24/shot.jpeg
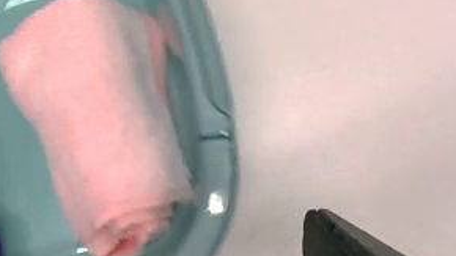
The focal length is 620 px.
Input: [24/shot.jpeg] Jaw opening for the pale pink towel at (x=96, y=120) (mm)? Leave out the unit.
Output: 72
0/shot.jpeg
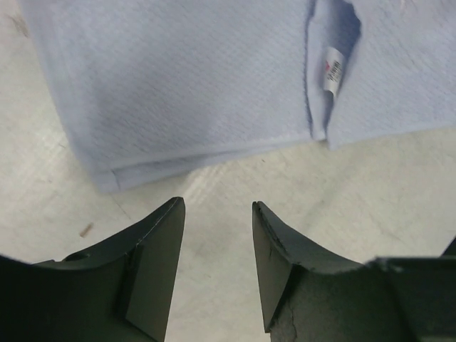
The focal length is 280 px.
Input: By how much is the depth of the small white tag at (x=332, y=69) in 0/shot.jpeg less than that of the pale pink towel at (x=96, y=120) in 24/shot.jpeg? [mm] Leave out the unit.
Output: 96
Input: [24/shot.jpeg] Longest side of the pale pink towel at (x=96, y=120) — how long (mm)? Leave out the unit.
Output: 134
